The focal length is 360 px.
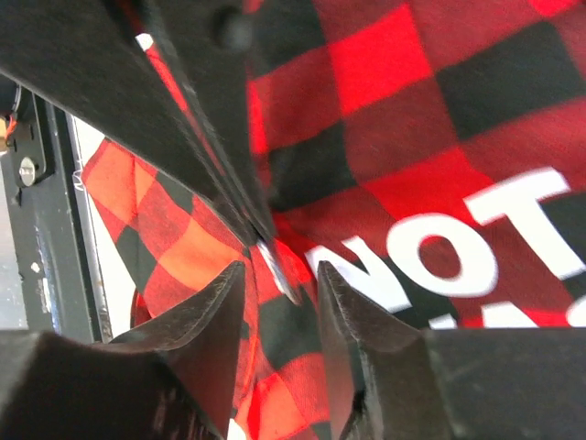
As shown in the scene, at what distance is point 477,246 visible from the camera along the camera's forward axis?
0.480 ft

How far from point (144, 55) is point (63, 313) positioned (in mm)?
374

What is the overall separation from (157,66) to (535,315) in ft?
0.501

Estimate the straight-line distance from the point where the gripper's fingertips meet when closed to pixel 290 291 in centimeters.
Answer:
3.3

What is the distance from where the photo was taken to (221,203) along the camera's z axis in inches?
4.30

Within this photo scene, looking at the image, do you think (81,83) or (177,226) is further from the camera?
(177,226)

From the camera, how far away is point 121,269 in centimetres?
30.1

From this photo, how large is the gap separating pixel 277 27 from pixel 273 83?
0.025 metres

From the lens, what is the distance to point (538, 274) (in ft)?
0.446

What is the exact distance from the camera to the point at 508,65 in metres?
0.133

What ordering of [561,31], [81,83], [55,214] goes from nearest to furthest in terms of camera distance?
[81,83] < [561,31] < [55,214]

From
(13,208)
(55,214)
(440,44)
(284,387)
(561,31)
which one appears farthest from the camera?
(13,208)

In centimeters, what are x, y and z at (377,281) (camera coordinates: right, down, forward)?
(3.8, 2.7, 16.4)

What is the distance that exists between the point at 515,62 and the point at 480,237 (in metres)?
0.067

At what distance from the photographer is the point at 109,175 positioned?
0.743 feet

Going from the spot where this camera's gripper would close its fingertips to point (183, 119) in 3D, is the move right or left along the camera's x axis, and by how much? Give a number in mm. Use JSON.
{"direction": "left", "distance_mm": 20}

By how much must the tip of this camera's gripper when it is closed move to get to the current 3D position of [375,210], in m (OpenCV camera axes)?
(0.042, -0.025, 0.013)

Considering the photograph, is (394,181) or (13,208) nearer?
(394,181)

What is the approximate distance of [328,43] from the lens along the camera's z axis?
0.516 feet

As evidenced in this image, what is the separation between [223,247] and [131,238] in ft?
0.225

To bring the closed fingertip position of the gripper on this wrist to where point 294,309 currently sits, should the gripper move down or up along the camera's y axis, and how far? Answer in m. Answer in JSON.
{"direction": "down", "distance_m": 0.027}

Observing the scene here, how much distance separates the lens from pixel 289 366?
194 millimetres

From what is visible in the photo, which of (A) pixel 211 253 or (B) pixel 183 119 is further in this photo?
(A) pixel 211 253

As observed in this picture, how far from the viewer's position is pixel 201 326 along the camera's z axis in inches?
3.25

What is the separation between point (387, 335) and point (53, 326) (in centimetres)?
40.8

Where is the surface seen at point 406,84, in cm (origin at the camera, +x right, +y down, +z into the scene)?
(4.7, -5.8, 15.1)

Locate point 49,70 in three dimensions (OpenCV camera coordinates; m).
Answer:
(-0.043, -0.027, 0.062)
